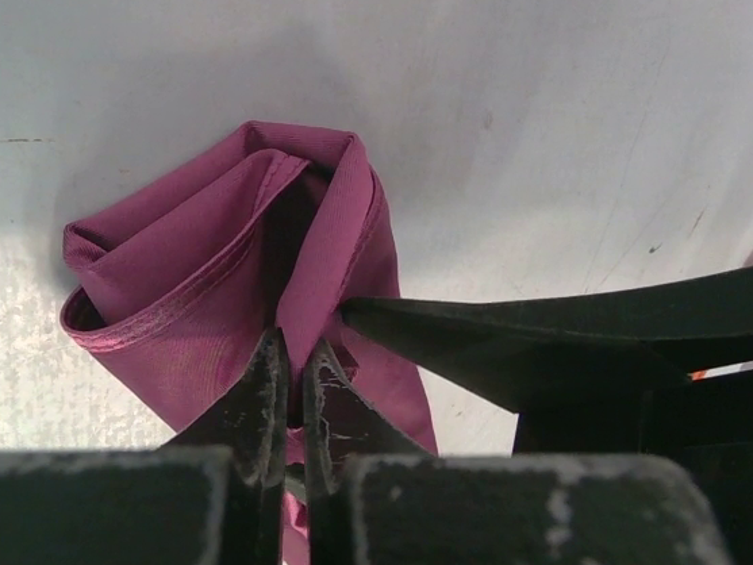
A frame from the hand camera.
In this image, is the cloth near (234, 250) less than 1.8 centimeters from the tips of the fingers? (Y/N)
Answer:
N
